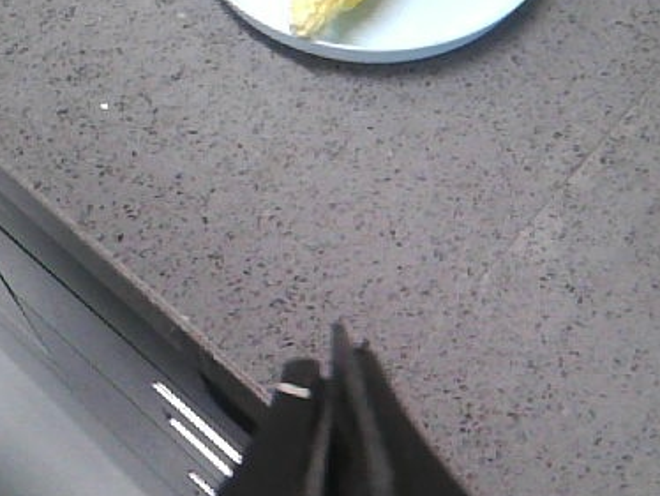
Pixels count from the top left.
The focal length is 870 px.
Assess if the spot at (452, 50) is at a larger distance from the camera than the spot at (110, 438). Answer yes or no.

No

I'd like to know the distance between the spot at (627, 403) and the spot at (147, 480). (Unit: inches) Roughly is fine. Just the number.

38

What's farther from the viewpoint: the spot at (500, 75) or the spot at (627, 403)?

spot at (500, 75)

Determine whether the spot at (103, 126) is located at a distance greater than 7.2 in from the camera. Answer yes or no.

Yes

